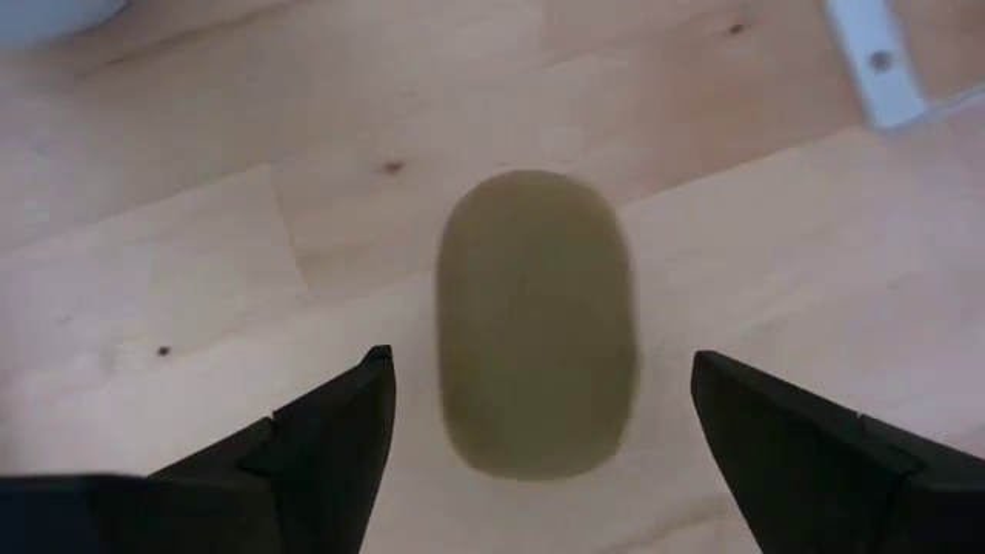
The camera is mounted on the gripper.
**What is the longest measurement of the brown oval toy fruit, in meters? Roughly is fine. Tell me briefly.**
Roughly 0.09m.

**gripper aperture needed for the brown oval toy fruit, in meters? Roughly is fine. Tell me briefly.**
roughly 0.06m

